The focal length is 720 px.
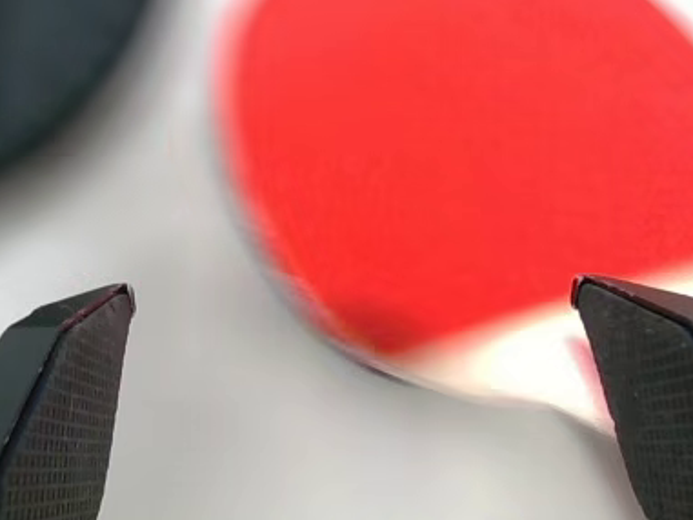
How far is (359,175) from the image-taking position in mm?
190

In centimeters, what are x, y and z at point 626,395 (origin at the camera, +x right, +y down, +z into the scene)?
(3.5, 1.7, 9.4)

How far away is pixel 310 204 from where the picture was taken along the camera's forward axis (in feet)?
0.605

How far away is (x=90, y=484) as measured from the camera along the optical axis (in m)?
0.081

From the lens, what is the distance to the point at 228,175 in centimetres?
19.2

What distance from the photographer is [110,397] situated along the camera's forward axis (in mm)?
91

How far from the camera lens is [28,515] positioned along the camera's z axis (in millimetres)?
63

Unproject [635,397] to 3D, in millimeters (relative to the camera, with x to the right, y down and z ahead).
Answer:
(35, 17, 92)

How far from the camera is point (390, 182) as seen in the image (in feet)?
0.625

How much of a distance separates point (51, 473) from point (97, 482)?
0.054 feet

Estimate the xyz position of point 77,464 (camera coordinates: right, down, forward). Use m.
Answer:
(-0.030, 0.023, 0.076)

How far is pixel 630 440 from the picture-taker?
0.306 ft

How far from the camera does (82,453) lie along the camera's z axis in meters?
0.078
